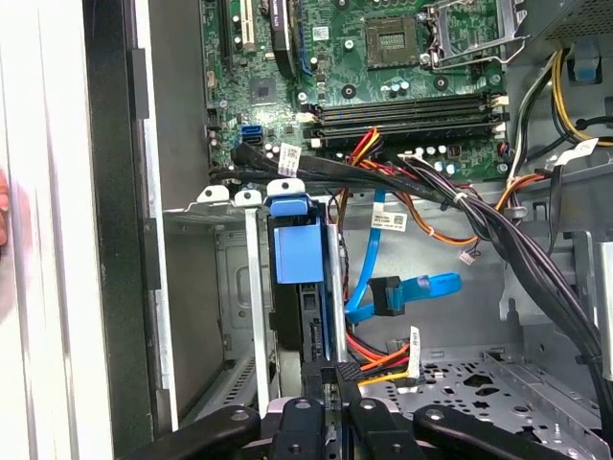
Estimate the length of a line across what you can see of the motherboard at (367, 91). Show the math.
Physical span ≈ 24.3 cm
Edge pixels: (206, 91), (504, 91)
Span in pixels = 504 − 206 = 298 px
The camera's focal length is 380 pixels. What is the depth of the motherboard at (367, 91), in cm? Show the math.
Depth = focal length × physical span / span in pixels = 380 × 24.3 / 298 = 31.0 cm
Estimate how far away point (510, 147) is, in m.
0.307
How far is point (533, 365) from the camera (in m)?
0.291
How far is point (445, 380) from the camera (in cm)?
27.9
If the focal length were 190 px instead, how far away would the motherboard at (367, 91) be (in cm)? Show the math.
Depth = focal length × physical span / span in pixels = 190 × 24.3 / 298 = 15.5 cm
